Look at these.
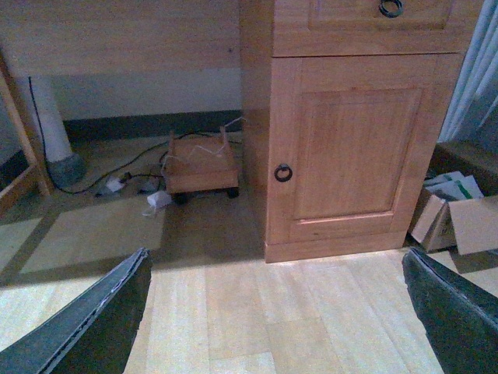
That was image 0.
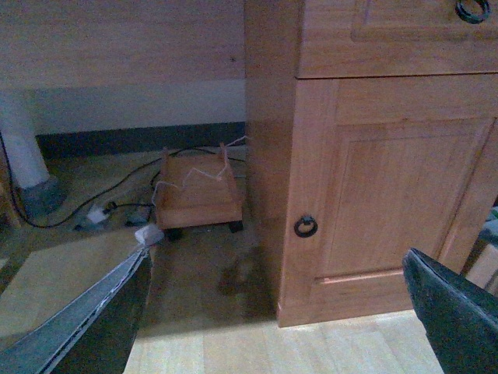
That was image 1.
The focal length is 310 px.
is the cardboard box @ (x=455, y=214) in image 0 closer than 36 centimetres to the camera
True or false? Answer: False.
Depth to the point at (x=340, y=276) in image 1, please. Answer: Its depth is about 57.7 centimetres.
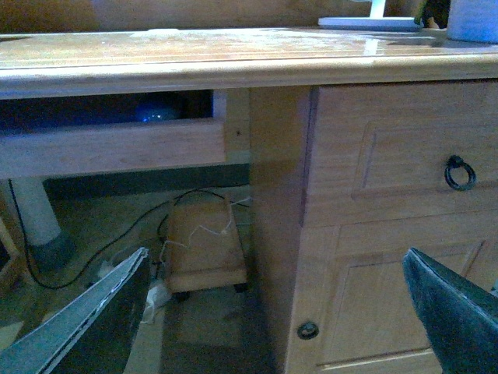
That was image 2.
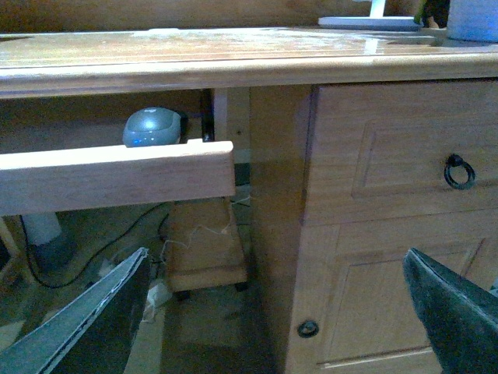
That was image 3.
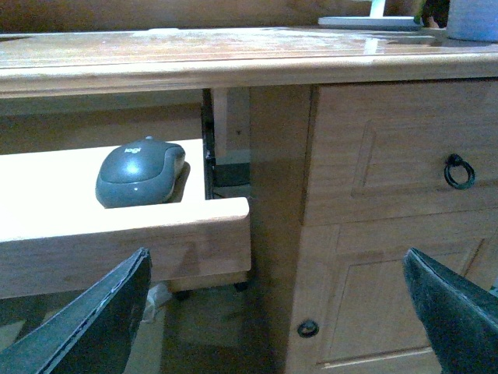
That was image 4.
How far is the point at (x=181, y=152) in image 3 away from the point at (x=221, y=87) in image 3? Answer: I get 9.7 centimetres.
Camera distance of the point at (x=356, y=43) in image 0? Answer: I'd say 58.5 centimetres.
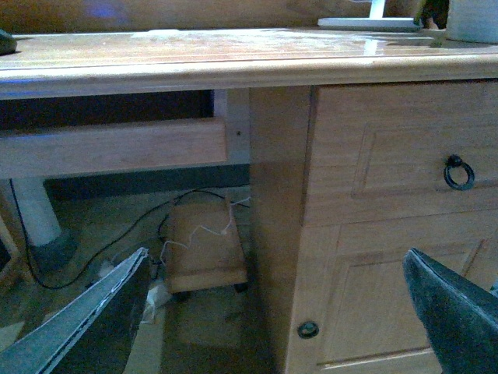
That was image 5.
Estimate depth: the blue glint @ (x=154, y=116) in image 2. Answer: It's roughly 32.1 centimetres from the lens.
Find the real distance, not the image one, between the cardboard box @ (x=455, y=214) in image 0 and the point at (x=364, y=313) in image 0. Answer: The distance is about 36.9 centimetres.
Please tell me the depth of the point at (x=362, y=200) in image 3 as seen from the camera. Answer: About 42.9 centimetres from the camera.
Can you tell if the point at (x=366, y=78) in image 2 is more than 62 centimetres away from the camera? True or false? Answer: False.
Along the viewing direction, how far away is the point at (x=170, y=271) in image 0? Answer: Looks like 85.3 centimetres.
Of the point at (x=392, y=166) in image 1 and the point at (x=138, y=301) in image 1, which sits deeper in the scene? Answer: The point at (x=392, y=166) in image 1.
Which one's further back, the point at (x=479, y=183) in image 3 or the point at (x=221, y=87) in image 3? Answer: The farther one is the point at (x=479, y=183) in image 3.
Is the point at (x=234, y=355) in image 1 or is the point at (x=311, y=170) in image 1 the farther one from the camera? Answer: The point at (x=234, y=355) in image 1 lies farther out.
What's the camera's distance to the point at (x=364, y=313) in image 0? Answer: Its depth is about 72.6 centimetres.
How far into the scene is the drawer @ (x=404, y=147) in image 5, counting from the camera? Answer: Estimated at 39.3 centimetres.
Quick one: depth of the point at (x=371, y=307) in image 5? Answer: 57.6 centimetres from the camera.
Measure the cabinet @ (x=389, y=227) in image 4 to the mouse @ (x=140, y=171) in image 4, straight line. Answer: I get 39.1 centimetres.
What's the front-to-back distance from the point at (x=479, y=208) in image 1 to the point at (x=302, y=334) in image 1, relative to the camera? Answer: Around 10.4 centimetres deeper.
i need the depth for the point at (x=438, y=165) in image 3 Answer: The point at (x=438, y=165) in image 3 sits about 41.6 centimetres away.
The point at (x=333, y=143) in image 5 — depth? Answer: Roughly 37.5 centimetres.
